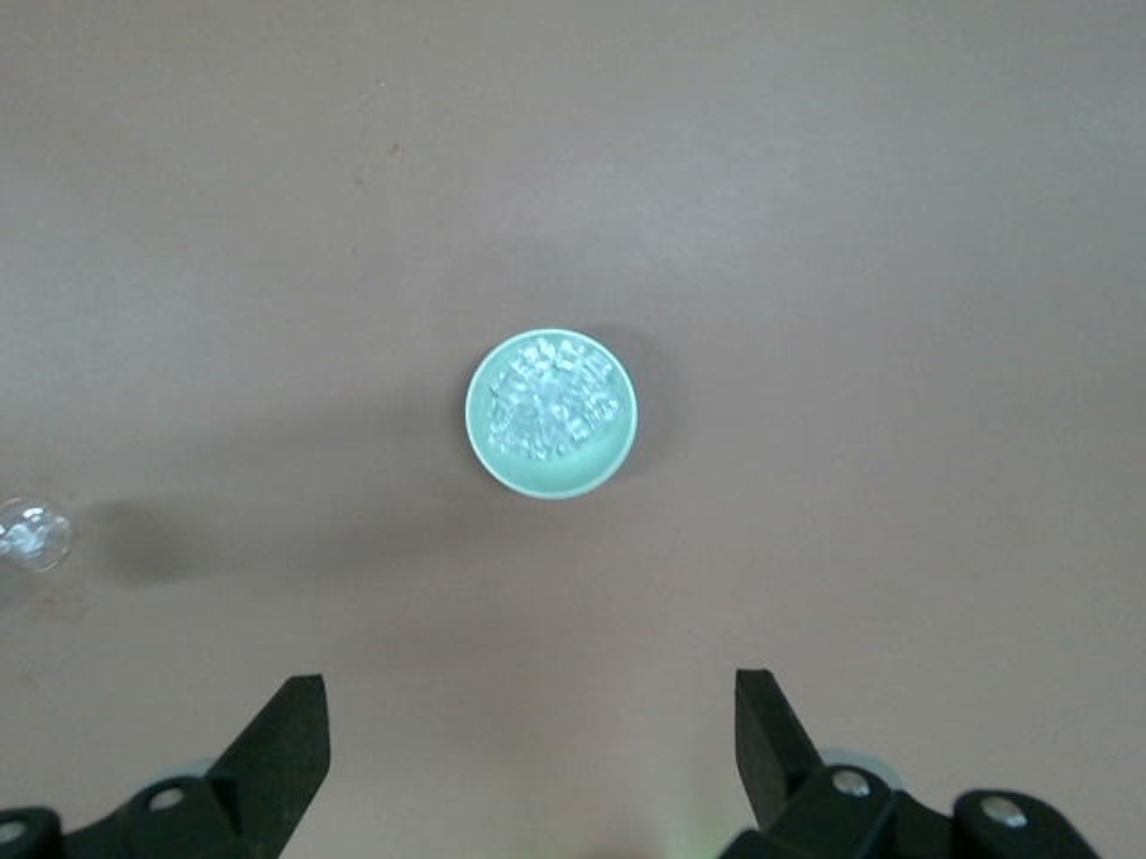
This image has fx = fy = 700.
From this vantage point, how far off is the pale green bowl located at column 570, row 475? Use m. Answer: 0.571 metres
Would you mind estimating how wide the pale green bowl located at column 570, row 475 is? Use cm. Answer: 13.6 centimetres
